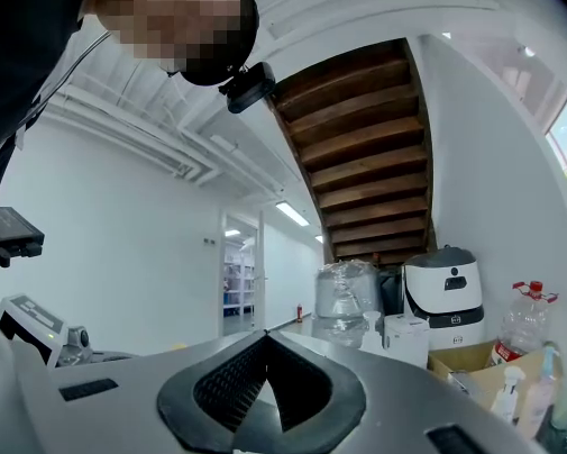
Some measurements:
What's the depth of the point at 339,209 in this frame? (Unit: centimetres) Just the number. 200.3
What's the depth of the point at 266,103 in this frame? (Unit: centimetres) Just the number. 133.7
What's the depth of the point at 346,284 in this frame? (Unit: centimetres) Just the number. 118.2
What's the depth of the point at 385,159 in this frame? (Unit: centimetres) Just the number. 146.7
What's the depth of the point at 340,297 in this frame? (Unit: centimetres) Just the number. 116.3
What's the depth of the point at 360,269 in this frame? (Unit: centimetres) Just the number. 120.4
